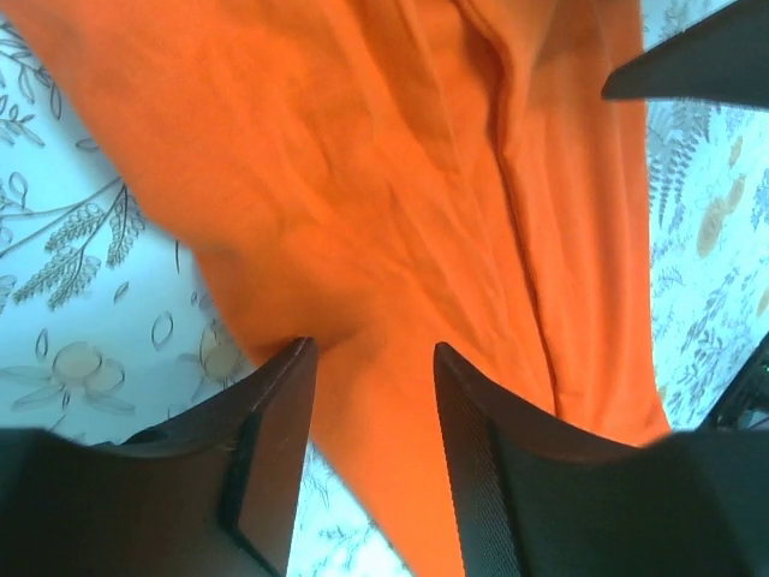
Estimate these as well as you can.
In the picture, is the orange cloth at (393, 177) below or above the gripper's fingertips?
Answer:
Above
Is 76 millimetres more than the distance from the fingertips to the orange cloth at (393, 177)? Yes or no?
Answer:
Yes
